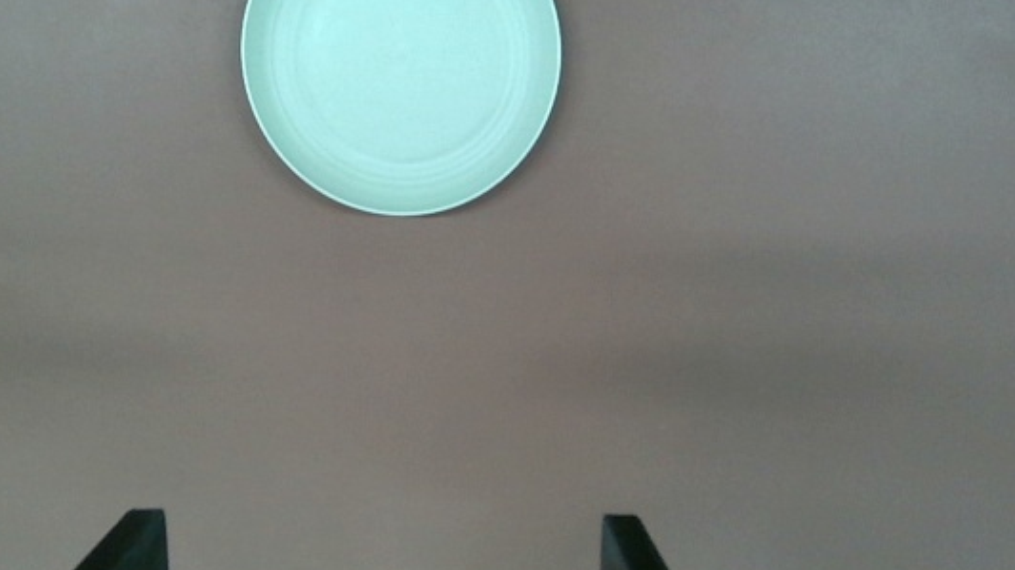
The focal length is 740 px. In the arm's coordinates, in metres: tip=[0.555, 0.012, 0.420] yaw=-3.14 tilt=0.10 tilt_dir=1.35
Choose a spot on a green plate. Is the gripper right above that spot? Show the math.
Green plate: at (401, 50)
Spot straight below the gripper: (432, 222)
Offset right in the image ≈ -0.021 m
Offset up in the image ≈ 0.130 m
Image right, in the arm's axes = (cos(yaw), sin(yaw)) = (cos(-3.14), sin(-3.14)) = (-1.000, -0.002)
Image up, in the arm's axes = (-sin(yaw), cos(yaw)) = (0.002, -1.000)
Move = offset right * image right + offset up * image up = -0.021 * (-1.000, -0.002) + 0.130 * (0.002, -1.000) = (0.021, -0.130) m
Goal = tip + move = (0.555, 0.012) + (0.021, -0.130) = (0.576, -0.118) m
Length of the move = sqrt(0.021^2 + (-0.130)^2) = 0.132 m
Lined up (within 0.02 m)? 0.132 >= 0.02, so no
